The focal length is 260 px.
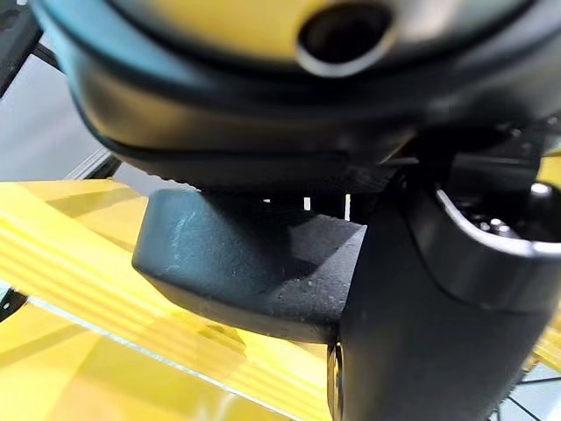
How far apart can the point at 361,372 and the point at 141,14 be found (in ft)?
0.311

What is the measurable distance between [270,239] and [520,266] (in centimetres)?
7.1

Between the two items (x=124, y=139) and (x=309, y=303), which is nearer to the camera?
(x=124, y=139)

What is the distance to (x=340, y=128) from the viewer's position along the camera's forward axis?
5.3 cm

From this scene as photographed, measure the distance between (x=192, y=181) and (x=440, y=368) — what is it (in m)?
0.077

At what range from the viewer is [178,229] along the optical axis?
0.101 meters

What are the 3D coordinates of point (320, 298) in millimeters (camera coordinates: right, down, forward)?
(10, 25, 89)

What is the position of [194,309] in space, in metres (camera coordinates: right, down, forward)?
(-0.040, 0.035, 0.110)

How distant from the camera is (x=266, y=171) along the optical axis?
0.219 ft

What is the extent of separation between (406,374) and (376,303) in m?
0.018

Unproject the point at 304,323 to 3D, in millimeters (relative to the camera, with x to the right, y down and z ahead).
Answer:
(5, 33, 89)

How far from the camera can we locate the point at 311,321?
0.088 metres

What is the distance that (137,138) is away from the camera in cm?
5.9

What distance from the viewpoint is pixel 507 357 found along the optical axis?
5.5 centimetres

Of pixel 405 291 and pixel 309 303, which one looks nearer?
pixel 405 291

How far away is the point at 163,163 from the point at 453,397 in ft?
0.297

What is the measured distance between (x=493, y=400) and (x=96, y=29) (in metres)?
0.110

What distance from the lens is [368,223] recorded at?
72 millimetres

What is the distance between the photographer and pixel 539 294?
0.049 m

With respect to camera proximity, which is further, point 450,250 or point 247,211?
point 247,211

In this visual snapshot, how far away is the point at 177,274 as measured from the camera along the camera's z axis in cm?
9.7
